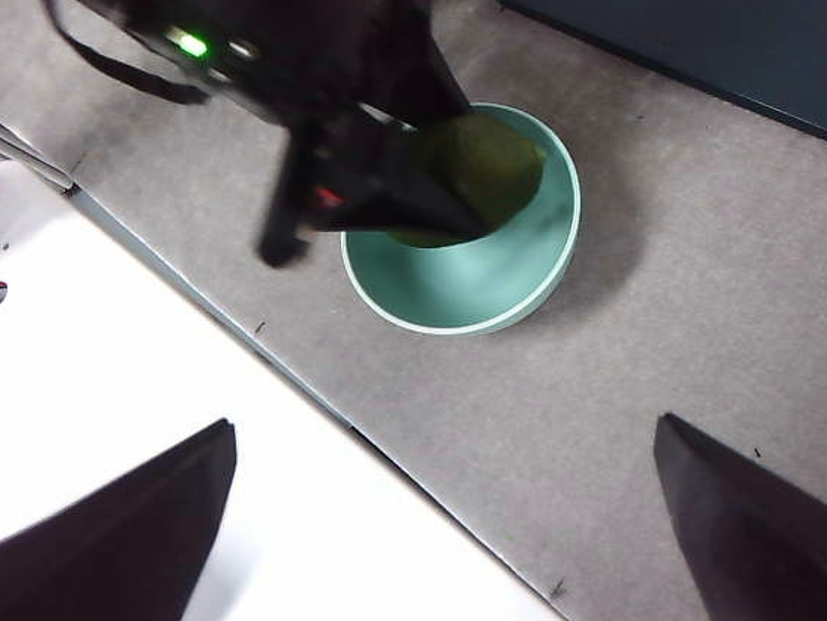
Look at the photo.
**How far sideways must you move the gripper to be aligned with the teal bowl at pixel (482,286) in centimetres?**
right: 1.9 cm

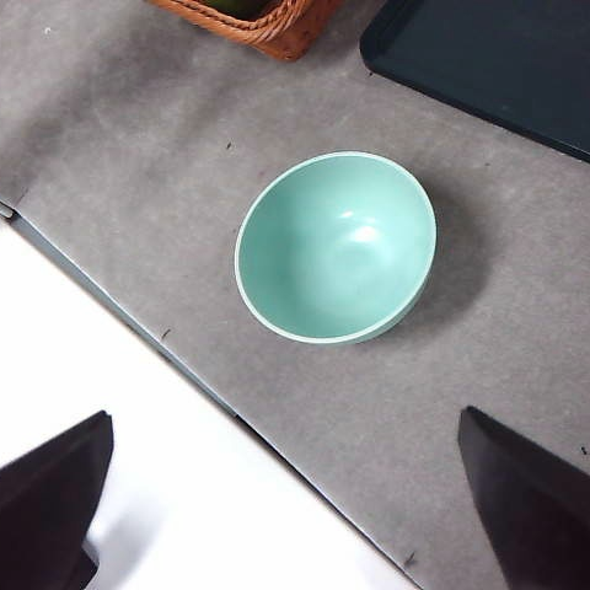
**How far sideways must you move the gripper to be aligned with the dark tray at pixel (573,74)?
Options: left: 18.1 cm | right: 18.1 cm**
right: 18.1 cm

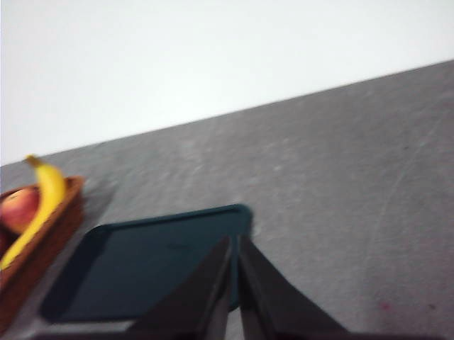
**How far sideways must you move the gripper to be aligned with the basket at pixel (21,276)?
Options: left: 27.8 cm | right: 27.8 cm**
left: 27.8 cm

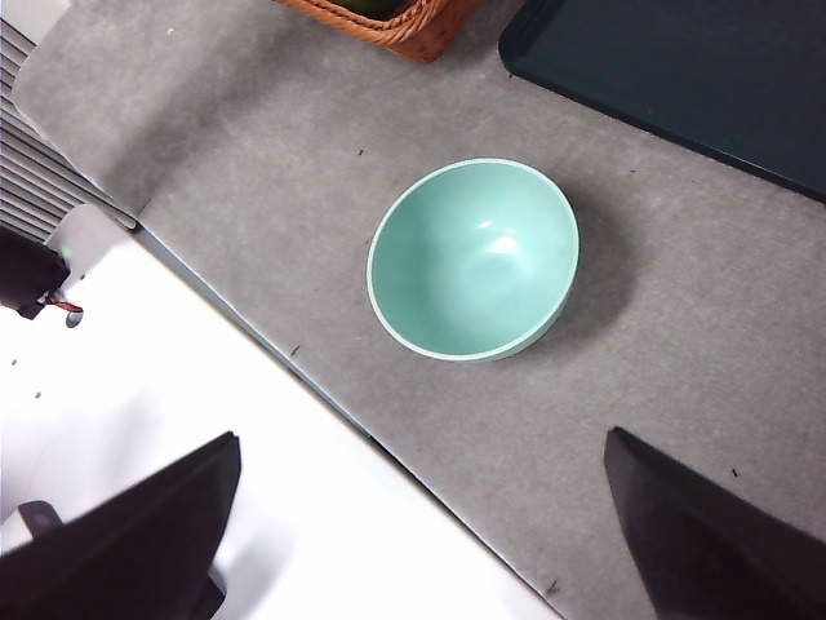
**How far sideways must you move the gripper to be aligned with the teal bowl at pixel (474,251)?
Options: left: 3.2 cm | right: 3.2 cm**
right: 3.2 cm

